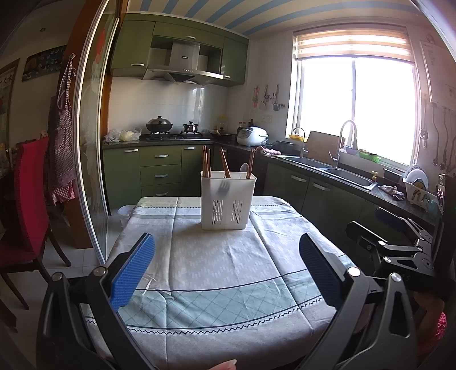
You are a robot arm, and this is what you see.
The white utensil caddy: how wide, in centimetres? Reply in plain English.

About 13.6 centimeters across.

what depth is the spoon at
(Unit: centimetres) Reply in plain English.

Estimated at 49.9 centimeters.

